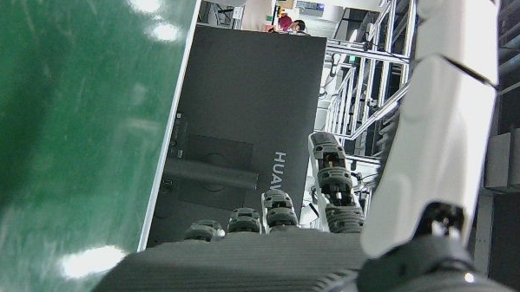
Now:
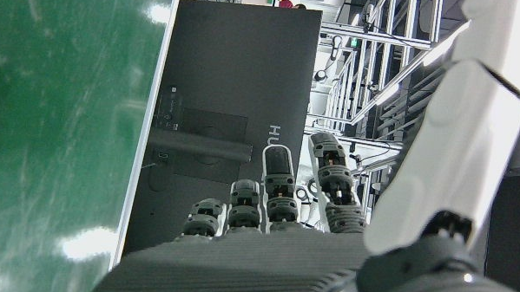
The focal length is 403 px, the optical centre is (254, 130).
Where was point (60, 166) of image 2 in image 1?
[83, 233]
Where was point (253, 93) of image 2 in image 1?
[259, 119]
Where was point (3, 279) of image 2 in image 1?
out of view
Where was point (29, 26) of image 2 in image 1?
[61, 105]
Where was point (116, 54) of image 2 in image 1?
[137, 109]
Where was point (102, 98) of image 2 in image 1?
[123, 155]
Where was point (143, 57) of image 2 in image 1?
[160, 105]
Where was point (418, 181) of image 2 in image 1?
on the gripper
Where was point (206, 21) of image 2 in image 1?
[211, 47]
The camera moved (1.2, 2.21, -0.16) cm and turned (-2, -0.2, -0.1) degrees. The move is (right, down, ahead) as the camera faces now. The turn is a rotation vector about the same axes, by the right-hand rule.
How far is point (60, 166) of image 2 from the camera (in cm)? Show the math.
Same point in image 1: (83, 233)
Lens distortion: small
Corrected for the turn = (83, 233) rotated by (2, 0.2, 0.1) degrees = (86, 218)
Disparity in y = 218 - 166 = 52 px
Pixels from centre = 218 - 130 = 88 px
Depth = (focal length * move down - pixels from centre * move ahead) / disparity = (403 * 2.21 - 88 * (-0.16)) / 52 = (890.63 - (-14.08)) / 52 = 904.71 / 52 = 17.4 cm
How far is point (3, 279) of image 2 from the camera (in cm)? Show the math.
Same point in image 1: out of view, so can't triangulate
Depth by eye ≈ 14.7 cm
